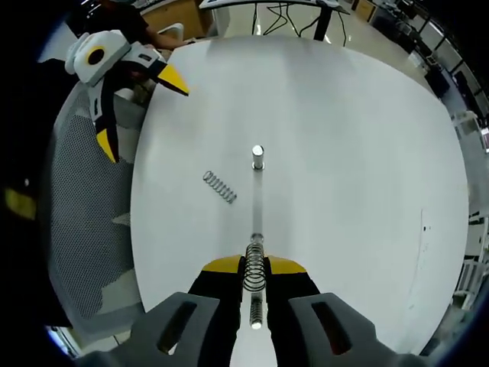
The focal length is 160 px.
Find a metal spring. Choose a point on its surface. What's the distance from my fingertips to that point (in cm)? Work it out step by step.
Where the fingertips would meet: at (255, 260), depth: about 12.5 cm
Metal spring: at (209, 177), depth: about 22.1 cm
Ahead = object depth - fingertip depth = 22.1 - 12.5 = 9.6 cm
Right of the fingertips: about -6.1 cm
Down from the fingertips: about -7.5 cm
Total distance = sqrt(ahead^2 + right^2 + down^2) = sqrt(9.6^2 + (-6.1)^2 + (-7.5)^2) = 13.6 cm
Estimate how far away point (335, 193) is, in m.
0.210
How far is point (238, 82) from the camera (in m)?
0.248
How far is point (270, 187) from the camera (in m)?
0.216
